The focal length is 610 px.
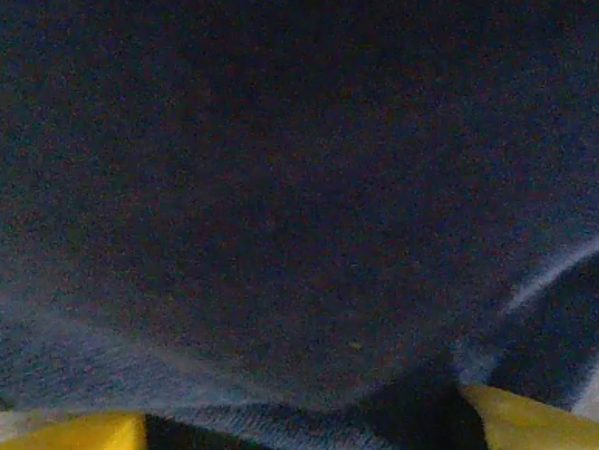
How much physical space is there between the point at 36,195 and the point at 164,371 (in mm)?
33

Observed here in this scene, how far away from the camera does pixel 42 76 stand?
0.291ft

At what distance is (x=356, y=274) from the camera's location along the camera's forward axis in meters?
0.10

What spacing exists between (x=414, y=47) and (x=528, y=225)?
35mm

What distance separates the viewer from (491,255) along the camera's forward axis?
100mm

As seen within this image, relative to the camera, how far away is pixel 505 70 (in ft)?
0.32

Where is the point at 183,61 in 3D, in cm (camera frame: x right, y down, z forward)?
(-1.8, -2.5, 9.1)

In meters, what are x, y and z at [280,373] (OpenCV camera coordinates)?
(-0.003, 0.023, 0.095)

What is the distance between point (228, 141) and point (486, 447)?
0.06 metres

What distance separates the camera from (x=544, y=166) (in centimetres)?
9.9

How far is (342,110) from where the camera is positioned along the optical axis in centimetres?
9.4

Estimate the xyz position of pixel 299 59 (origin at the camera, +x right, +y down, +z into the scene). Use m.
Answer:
(0.000, -0.025, 0.092)

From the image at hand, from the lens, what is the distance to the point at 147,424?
9.2cm

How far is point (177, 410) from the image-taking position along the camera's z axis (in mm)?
91

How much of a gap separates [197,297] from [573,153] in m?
0.07

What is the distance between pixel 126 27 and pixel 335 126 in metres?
0.04

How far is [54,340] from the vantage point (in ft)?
0.29

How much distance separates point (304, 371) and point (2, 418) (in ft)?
0.15
